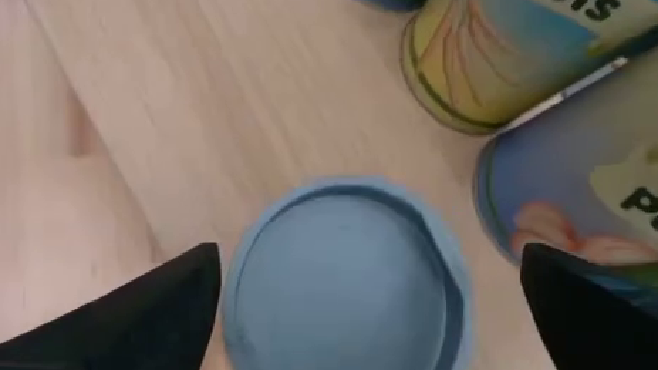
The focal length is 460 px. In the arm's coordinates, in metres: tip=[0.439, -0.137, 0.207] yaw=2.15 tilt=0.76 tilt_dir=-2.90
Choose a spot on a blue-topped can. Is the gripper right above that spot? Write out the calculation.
Blue-topped can: pixel (346, 305)
Where the gripper would land: (365, 264)
Error right in the picture ≈ -0.005 m
Error up in the picture ≈ -0.010 m
Picture right, in the arm's axes = (cos(yaw), sin(yaw)) = (cos(2.15), sin(2.15)) = (-0.547, 0.837)
Picture up, in the arm's axes = (-sin(yaw), cos(yaw)) = (-0.837, -0.547)
Move = error right × picture right + error up × picture up = -0.005 × (-0.547, 0.837) + (-0.010) × (-0.837, -0.547) = (0.011, 0.001) m
Goal = tip + move = (0.439, -0.137) + (0.011, 0.001) = (0.450, -0.136) m
Length of the move = √(0.011² + 0.001²) = 0.011 m
Lined up (within 0.02 m)? 0.011 < 0.02, so yes
